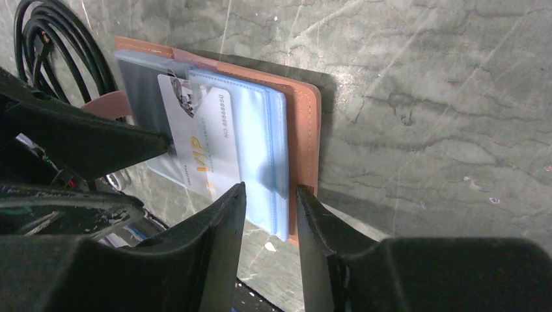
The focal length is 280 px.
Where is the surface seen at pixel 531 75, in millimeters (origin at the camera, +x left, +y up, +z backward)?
(-71, 22, -79)

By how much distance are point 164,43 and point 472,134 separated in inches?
6.47

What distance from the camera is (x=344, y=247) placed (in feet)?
0.229

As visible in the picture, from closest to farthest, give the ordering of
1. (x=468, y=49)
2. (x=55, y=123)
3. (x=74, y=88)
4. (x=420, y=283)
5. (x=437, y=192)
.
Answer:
(x=420, y=283)
(x=468, y=49)
(x=437, y=192)
(x=55, y=123)
(x=74, y=88)

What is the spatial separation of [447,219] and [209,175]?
0.441 ft

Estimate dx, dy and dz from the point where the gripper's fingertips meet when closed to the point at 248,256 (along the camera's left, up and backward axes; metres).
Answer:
(0.021, -0.064, -0.079)

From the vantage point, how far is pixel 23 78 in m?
0.294

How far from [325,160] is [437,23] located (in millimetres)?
71

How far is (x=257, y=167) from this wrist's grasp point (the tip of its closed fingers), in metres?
0.014

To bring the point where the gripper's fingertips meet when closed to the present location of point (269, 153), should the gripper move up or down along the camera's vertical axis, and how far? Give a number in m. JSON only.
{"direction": "up", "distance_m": 0.019}

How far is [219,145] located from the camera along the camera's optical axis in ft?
0.535

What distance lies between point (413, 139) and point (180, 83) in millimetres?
121

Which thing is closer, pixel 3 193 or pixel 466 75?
pixel 466 75

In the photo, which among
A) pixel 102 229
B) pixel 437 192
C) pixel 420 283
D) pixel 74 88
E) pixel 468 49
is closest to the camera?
pixel 420 283

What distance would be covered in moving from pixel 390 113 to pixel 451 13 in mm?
37

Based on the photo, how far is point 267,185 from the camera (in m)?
0.154

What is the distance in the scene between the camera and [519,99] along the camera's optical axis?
0.271 feet

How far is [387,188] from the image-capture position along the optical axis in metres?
0.123

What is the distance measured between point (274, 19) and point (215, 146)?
0.079 meters

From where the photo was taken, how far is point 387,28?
95 mm

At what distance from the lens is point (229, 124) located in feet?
0.488

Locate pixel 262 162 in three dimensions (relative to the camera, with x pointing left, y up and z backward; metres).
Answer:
(0.010, -0.004, -0.148)

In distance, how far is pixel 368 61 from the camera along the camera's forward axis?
103mm

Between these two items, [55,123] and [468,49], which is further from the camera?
[55,123]

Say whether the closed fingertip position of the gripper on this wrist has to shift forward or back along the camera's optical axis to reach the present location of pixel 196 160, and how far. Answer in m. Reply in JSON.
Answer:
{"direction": "forward", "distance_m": 0.034}

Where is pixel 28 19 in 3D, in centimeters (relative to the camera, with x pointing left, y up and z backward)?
(23.6, 12.6, -26.1)

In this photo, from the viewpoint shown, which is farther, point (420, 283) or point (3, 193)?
point (3, 193)
